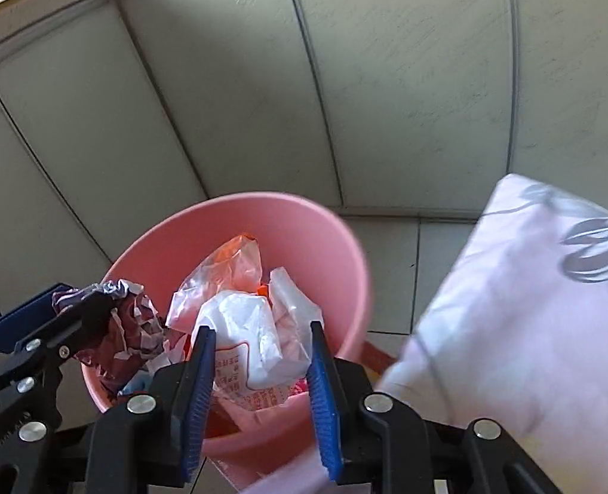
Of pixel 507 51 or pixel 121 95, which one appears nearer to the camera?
pixel 507 51

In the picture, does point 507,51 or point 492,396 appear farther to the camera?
point 507,51

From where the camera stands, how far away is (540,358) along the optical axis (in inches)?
7.08

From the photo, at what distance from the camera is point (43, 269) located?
0.519 metres

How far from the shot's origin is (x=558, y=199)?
23.4cm

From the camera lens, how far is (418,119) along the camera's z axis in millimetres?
689

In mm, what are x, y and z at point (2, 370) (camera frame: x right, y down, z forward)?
(-105, 45, 92)

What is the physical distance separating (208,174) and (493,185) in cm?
71.5

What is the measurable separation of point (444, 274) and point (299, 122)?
1.549ft

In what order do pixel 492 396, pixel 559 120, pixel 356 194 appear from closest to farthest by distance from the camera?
1. pixel 492 396
2. pixel 559 120
3. pixel 356 194

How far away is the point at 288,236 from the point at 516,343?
0.210 meters

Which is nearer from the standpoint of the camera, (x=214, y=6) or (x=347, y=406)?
(x=347, y=406)

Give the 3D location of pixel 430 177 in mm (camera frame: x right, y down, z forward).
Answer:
(287, -154, 786)

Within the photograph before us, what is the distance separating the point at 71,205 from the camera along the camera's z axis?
0.573 metres

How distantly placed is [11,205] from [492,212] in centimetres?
64.2

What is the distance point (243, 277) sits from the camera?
0.474ft

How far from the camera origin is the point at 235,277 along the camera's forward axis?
0.475 ft

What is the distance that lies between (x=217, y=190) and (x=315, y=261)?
2.378 ft

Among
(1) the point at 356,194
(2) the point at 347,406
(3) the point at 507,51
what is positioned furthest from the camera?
(1) the point at 356,194

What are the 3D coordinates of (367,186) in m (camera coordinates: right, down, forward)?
(0.151, -0.141, 0.857)

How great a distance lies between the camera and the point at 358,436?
71mm

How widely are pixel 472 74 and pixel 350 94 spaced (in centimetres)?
25.0

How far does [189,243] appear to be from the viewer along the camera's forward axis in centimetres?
33.8
